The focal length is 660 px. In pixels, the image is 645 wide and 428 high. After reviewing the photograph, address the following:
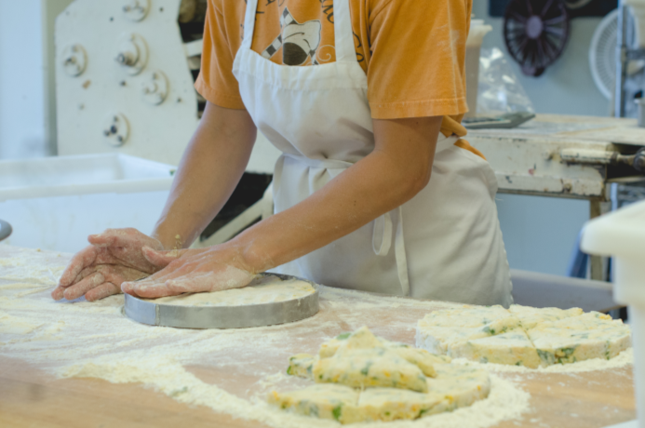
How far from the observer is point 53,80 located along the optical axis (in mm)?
3099

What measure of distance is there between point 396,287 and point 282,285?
1.06 ft

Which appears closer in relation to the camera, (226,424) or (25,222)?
(226,424)

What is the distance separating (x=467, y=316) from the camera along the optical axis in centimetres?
101

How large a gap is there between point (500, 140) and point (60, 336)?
168 cm

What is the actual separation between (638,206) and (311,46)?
87 cm

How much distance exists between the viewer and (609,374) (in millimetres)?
839

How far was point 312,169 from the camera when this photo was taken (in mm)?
1437

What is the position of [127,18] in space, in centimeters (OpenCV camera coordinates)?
(-84, -84, 282)

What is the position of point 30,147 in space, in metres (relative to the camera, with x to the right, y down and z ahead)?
(-1.38, -0.31, 3.10)

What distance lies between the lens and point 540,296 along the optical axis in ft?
7.09

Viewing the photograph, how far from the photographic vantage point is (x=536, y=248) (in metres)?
5.42

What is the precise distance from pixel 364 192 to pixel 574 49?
4.56 metres

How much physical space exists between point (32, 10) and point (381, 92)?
2.47 m

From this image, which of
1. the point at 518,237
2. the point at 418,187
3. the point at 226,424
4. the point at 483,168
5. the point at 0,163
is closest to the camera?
the point at 226,424

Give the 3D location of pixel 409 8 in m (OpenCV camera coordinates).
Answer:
(0.15, -0.34, 1.11)

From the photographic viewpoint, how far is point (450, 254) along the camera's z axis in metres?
1.39

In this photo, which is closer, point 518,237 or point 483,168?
point 483,168

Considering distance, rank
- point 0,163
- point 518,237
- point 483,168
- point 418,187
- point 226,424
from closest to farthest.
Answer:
point 226,424, point 418,187, point 483,168, point 0,163, point 518,237

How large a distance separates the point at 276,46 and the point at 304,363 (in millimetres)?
734

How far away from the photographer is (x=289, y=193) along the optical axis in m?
1.51

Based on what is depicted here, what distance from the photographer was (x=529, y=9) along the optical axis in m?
5.18
